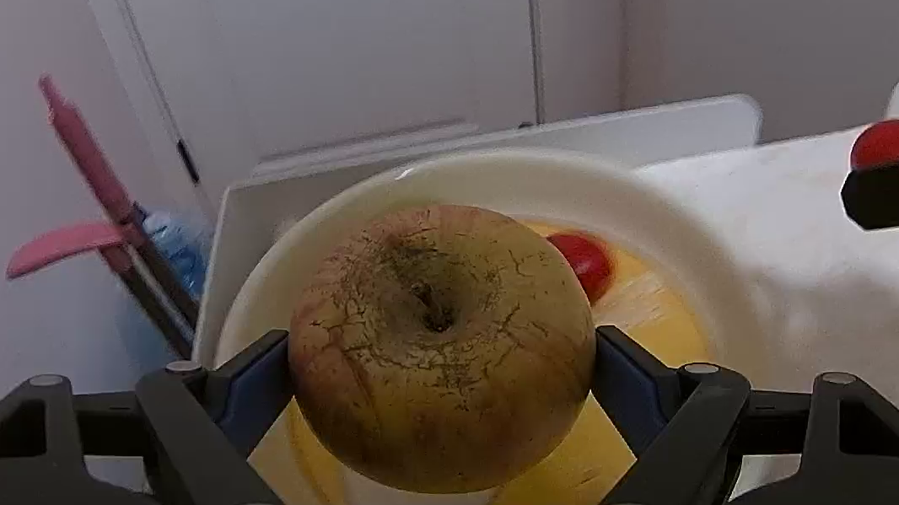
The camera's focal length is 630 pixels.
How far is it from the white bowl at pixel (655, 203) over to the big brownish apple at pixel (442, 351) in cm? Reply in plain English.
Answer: Around 16.6 cm, point to point.
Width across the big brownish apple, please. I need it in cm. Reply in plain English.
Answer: Around 6.6 cm, I'd say.
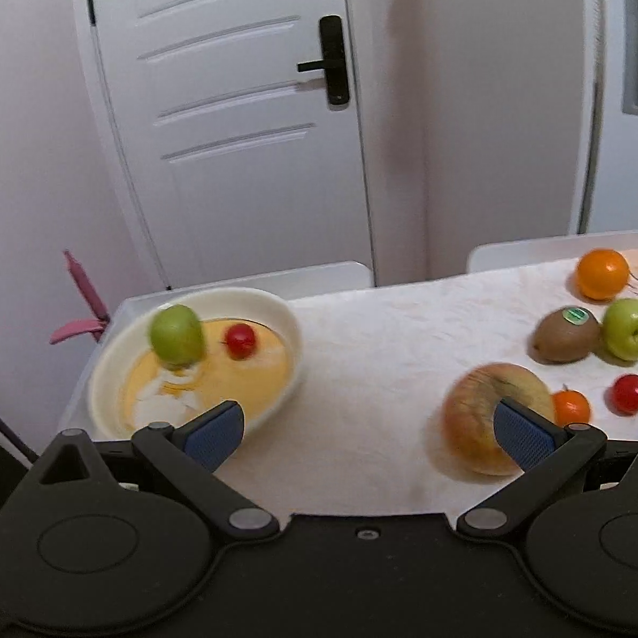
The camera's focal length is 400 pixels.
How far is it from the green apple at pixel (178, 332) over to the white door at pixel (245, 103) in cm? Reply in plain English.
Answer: Around 97.5 cm, point to point.
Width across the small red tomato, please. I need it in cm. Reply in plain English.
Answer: Around 2.9 cm, I'd say.
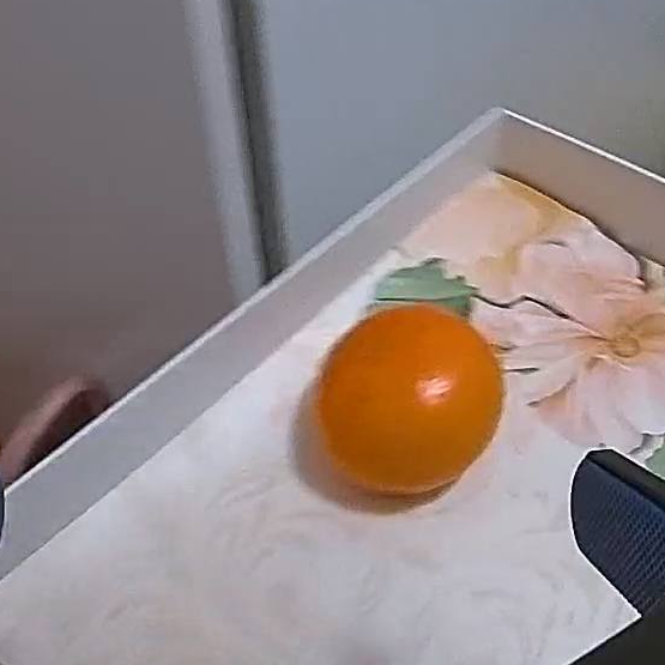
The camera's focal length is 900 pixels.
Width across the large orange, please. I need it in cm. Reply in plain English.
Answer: Around 6.0 cm, I'd say.
